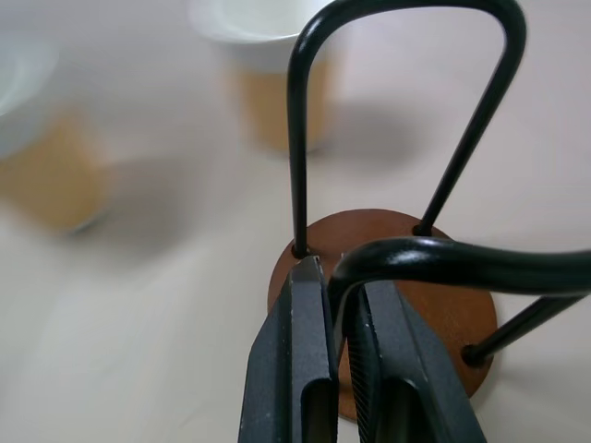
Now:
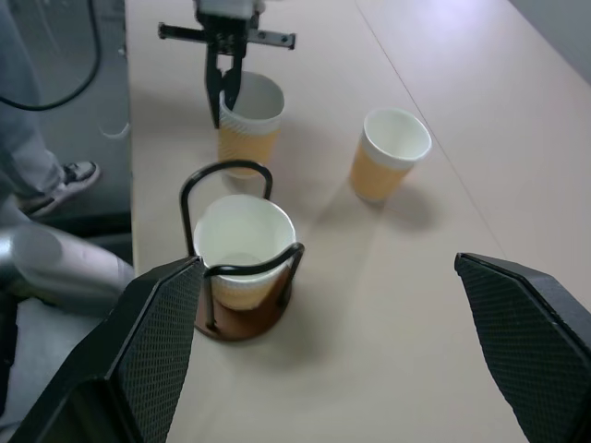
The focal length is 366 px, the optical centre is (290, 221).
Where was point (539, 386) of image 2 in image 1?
on the gripper
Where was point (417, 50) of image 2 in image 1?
out of view
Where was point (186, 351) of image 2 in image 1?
on the gripper
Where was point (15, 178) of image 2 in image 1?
out of view
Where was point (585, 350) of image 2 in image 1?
on the gripper
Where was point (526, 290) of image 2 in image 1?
on the gripper
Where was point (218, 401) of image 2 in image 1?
out of view
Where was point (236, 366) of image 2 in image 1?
out of view
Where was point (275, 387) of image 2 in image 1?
out of view
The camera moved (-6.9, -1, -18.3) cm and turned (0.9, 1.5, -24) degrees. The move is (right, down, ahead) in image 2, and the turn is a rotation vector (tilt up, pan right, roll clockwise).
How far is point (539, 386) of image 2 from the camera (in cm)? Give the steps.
In image 1: it moves with the camera, so can't triangulate
Estimated depth ≈ 6.9 cm
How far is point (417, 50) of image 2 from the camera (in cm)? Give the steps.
In image 1: out of view, so can't triangulate
Estimated depth ≈ 63.1 cm
